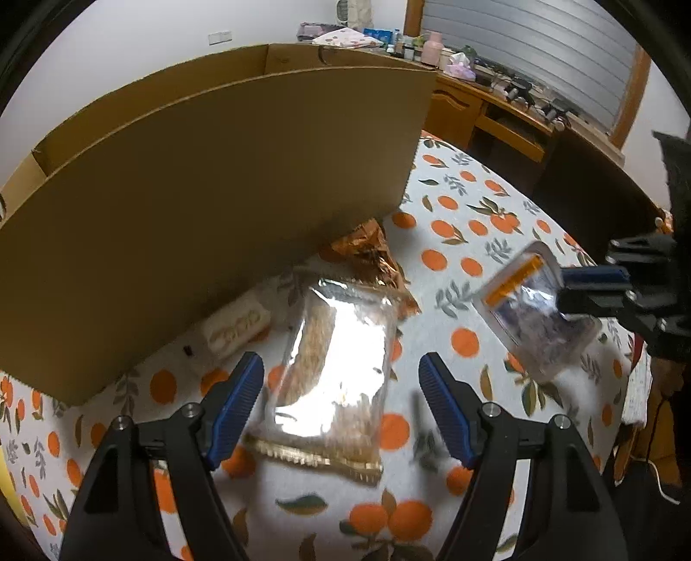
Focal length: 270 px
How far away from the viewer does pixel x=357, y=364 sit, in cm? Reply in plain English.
Pixel x=357, y=364 sits 12.8cm from the camera.
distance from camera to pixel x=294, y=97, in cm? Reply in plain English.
The estimated depth of pixel x=294, y=97 from the camera is 8.1cm.
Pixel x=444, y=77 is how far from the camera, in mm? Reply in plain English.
The estimated depth of pixel x=444, y=77 from the camera is 904mm.
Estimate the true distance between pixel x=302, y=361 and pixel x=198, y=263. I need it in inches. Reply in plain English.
A string stretched from pixel x=302, y=361 to pixel x=198, y=263 would measure 2.7in.
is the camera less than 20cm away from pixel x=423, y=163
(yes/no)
no
